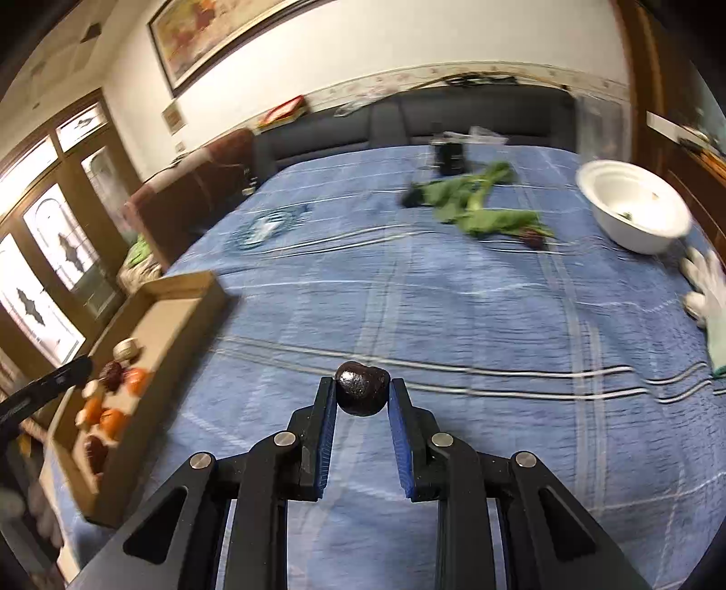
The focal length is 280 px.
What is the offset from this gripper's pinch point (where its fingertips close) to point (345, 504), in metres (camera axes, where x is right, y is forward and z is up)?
(-0.008, 0.000, -0.070)

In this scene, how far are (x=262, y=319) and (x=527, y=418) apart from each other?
0.24 metres

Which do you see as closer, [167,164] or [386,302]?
[386,302]

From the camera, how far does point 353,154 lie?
1.878 ft

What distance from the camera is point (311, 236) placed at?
34.0cm

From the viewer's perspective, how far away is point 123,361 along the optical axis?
0.874 ft

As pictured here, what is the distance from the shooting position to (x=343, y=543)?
0.368ft

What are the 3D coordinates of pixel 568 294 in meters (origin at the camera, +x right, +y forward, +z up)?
(0.168, 0.177, 0.015)

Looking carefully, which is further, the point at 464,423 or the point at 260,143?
the point at 260,143

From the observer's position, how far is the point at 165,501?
0.145ft

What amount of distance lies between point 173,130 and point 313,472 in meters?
2.96

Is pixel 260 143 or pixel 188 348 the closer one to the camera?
pixel 188 348

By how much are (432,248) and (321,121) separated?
1330 mm

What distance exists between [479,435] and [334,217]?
12.60 inches

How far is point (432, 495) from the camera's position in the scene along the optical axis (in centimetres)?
6.2

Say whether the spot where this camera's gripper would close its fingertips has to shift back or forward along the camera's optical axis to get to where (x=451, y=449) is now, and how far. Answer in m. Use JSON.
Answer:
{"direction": "back", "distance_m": 0.060}

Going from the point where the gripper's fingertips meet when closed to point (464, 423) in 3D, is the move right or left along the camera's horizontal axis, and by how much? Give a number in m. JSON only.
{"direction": "right", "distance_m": 0.061}

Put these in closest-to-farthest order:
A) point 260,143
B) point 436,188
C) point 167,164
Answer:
1. point 436,188
2. point 260,143
3. point 167,164

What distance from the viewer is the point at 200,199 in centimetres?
134.5

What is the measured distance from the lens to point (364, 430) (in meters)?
0.16

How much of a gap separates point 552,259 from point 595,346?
108 mm

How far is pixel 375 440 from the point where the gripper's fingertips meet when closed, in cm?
4.7

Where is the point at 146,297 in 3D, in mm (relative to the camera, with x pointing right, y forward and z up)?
(-339, 352, 25)

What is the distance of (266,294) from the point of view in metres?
0.28

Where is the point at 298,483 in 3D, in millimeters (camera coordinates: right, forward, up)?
(-16, 62, -45)

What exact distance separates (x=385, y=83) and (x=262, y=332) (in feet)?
4.87

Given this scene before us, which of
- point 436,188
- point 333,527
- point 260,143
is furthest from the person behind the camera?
point 260,143
